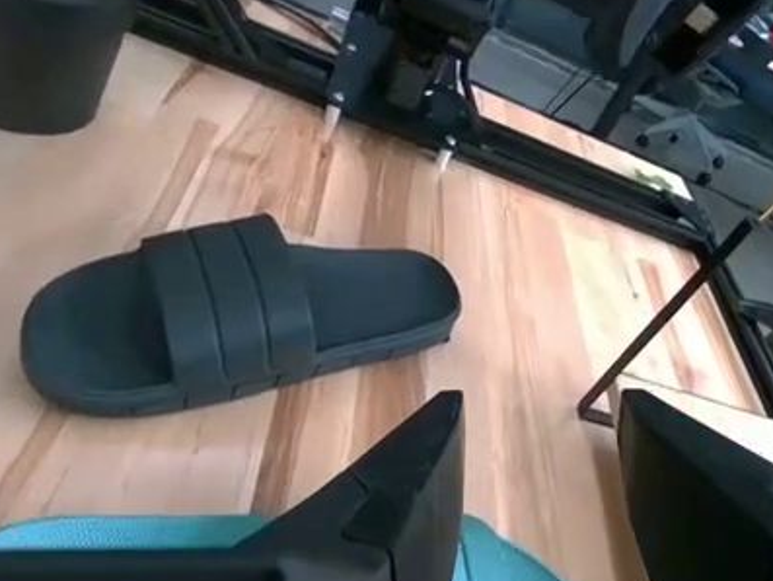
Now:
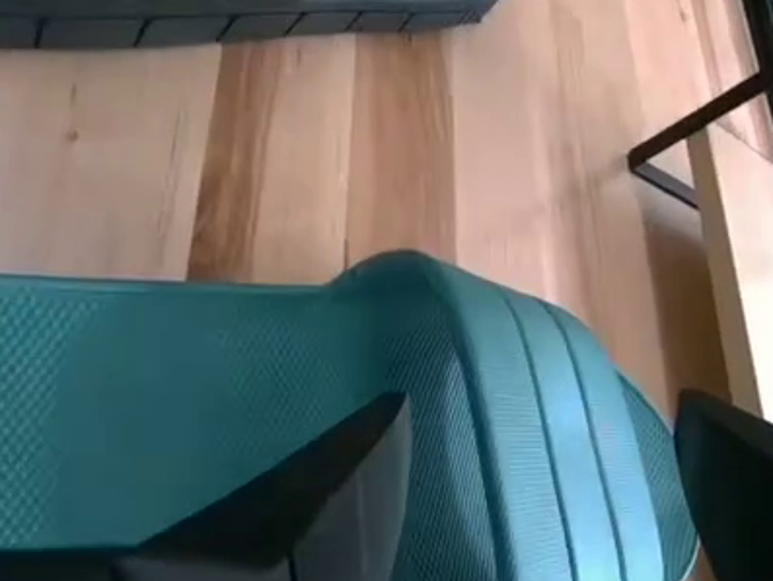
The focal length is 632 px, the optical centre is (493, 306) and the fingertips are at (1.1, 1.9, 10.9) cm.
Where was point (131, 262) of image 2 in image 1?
[219, 508]
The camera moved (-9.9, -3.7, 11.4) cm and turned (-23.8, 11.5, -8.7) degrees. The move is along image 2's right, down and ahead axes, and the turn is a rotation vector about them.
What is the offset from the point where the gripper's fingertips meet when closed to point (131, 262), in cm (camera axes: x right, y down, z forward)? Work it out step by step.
Same point in image 1: (219, 508)
Lens distortion: small
Corrected for the turn = (219, 508) rotated by (23.8, -11.5, 8.7) degrees = (53, 189)
Parallax in x = 53 - 131 = -78 px
Pixels from centre = 53 - 493 = -440 px
Depth = (focal length × move right - pixels from centre × move ahead) / parallax = (632 × (-9.9) - (-440) × 11.4) / (-78) = (-6256.8 - (-5016)) / (-78) = -1240.8 / (-78) = 15.9 cm
Right of the camera = (x - centre x) × depth / focal length = (131 - 493) × 15.9 / 632 = -9.1 cm
Down from the camera = (y - centre y) × depth / focal length = (262 - 306) × 15.9 / 632 = -1.1 cm
Offset = (right, down, depth) - fingertips = (-9.1, -1.1, 15.9) - (1.1, 1.9, 10.9) = (-10.2, -3.0, 5.0) cm
If I closed now, would that point be between the fingertips? no
